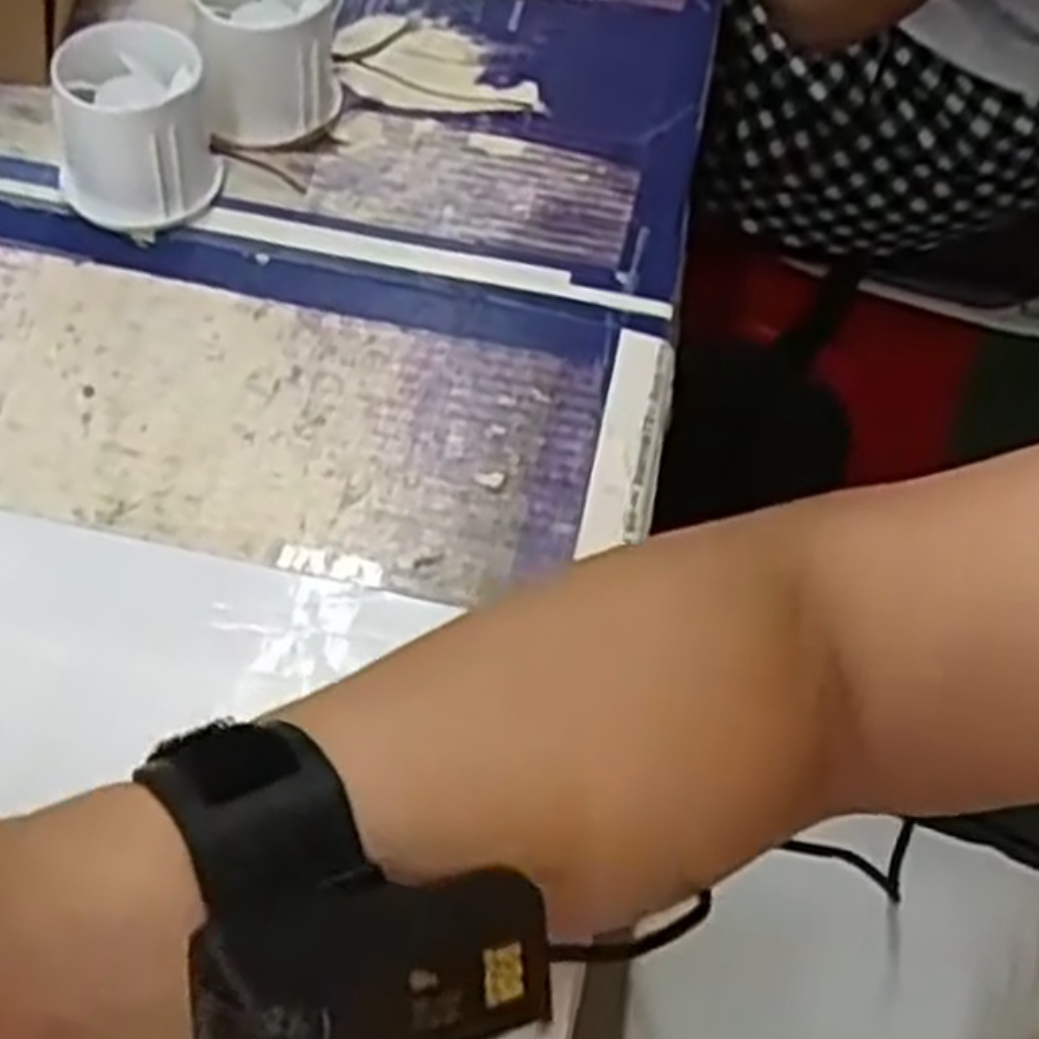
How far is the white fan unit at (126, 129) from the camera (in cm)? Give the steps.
Endpoints: (133, 21), (133, 236)
True size ≈ 7.6 cm
Apparent size = 236 - 21 = 215 px
Focal length ≈ 1290 px
Distance = focal length * true size / apparent size = 1290 * 7.6 / 215 = 45.6 cm
